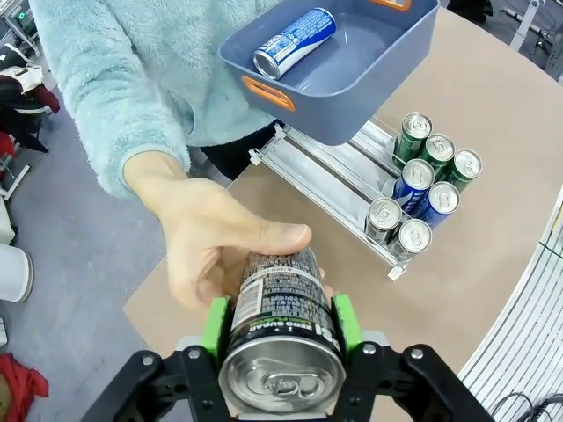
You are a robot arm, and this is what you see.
The dispenser near (320,171) or the spot at pixel (423,185), farther from camera?
The dispenser near (320,171)

How far back from the lens is the dark beverage can near (280,338)?
10.1 cm

Tell which is farther away: the spot at pixel (463,195) or the spot at pixel (56,127).
The spot at pixel (56,127)

In this picture, how far from the camera is the spot at pixel (325,301)?
13.9 cm

